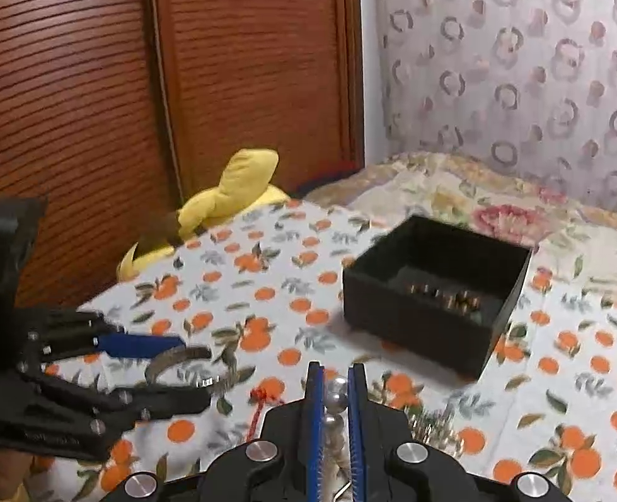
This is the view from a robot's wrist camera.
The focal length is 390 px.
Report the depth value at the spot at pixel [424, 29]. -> 1.891 m
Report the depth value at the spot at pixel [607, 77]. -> 1.351 m
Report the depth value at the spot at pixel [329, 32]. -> 1.199 m
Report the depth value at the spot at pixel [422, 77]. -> 2.044 m
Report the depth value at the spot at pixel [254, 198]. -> 0.763 m
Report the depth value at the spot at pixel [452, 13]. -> 1.744 m
